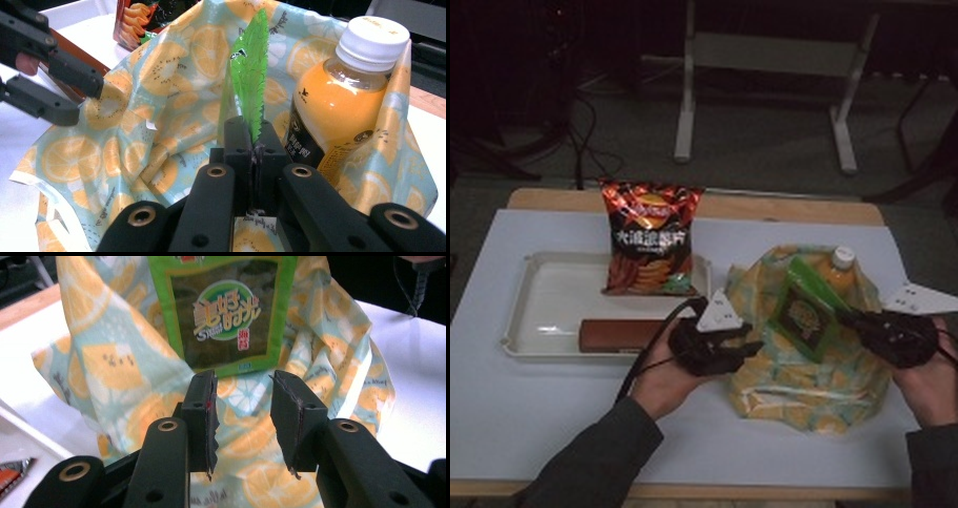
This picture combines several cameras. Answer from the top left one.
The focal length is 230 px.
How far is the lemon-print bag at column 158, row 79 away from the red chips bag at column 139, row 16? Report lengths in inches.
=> 6.8 in
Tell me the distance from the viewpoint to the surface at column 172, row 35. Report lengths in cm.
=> 17.9 cm
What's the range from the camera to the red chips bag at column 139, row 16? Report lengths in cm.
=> 30.8 cm
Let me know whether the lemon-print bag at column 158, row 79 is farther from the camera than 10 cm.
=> Yes
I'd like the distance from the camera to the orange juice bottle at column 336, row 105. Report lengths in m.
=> 0.128 m
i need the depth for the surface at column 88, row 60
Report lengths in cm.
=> 27.7 cm
